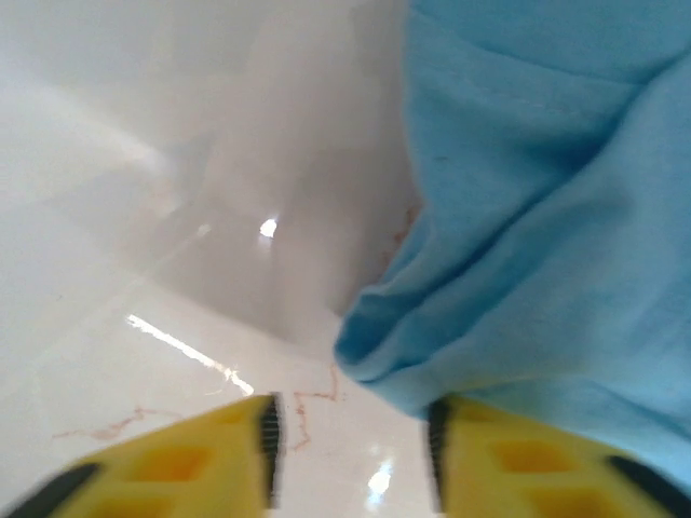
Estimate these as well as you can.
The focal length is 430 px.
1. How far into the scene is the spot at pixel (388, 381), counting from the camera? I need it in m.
0.088 m
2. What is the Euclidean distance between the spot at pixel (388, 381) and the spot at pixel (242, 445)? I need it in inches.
1.3 in
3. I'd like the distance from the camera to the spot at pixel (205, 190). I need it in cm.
9.4 cm
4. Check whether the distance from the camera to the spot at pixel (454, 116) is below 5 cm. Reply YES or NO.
NO
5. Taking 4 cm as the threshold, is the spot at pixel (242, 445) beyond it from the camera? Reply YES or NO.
YES
